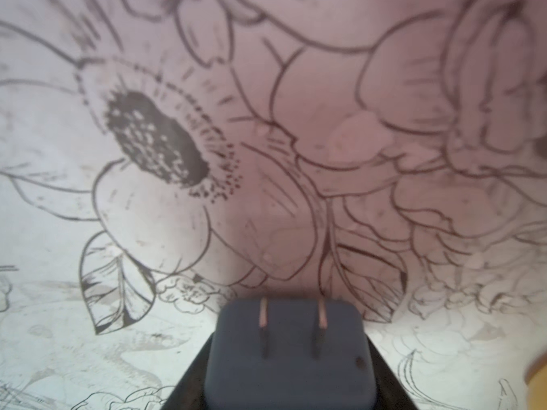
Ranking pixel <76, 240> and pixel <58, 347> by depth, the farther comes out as pixel <58, 347>.
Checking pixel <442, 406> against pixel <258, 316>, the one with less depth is pixel <258, 316>.
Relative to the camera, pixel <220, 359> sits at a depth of 74 mm.
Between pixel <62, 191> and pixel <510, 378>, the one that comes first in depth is pixel <62, 191>.
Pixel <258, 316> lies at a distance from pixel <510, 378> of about 131 mm.
